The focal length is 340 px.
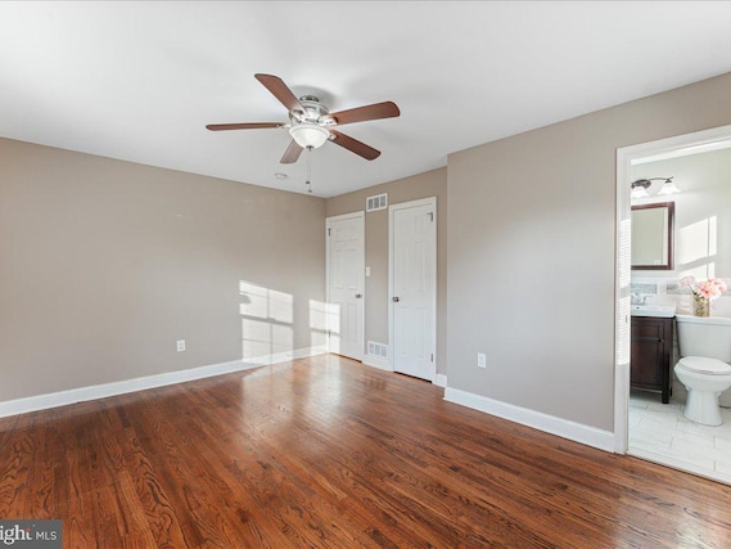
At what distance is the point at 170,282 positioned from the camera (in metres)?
4.05

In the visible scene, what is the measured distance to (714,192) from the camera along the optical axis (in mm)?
2972

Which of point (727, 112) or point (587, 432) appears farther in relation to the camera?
point (587, 432)

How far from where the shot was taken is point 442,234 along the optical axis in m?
3.84

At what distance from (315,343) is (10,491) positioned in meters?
3.44

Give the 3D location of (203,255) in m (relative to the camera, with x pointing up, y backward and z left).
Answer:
(0.24, -4.27, 1.97)

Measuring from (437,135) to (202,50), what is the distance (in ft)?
6.06

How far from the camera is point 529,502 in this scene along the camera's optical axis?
1846 millimetres

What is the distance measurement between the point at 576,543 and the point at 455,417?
1431 millimetres

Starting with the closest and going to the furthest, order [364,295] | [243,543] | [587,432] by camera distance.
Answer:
[243,543], [587,432], [364,295]

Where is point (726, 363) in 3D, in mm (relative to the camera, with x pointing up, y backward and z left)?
(-780, -2794, -3183)

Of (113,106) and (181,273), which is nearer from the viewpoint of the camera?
(113,106)

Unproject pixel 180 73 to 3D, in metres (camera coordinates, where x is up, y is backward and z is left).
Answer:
(1.21, -2.11, 1.11)

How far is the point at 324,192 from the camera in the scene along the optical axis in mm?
5035

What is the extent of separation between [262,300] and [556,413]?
3705mm

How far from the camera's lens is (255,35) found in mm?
1758

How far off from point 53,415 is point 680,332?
5.81m

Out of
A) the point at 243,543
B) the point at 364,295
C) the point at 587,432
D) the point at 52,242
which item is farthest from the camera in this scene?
the point at 364,295

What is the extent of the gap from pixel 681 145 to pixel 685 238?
5.33 feet

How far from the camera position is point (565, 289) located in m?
2.57

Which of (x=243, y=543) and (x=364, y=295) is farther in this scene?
(x=364, y=295)

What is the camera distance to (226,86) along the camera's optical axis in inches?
87.8

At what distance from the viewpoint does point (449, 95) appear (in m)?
2.27
